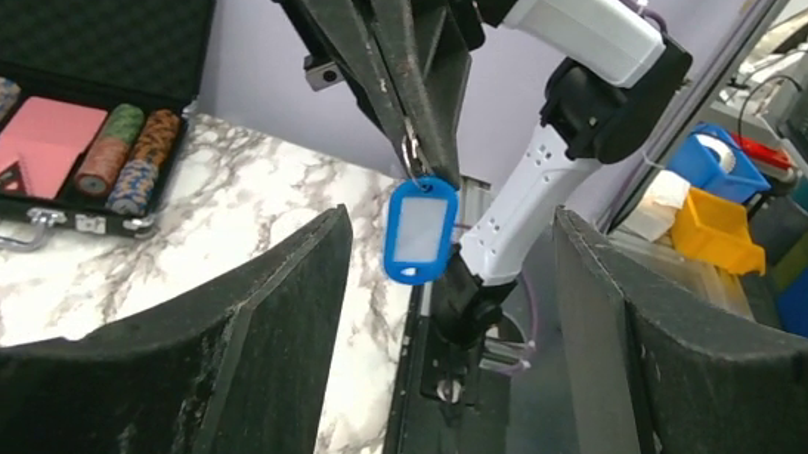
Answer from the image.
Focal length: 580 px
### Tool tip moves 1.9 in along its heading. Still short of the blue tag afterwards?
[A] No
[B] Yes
[A] No

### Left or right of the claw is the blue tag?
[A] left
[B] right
[A] left

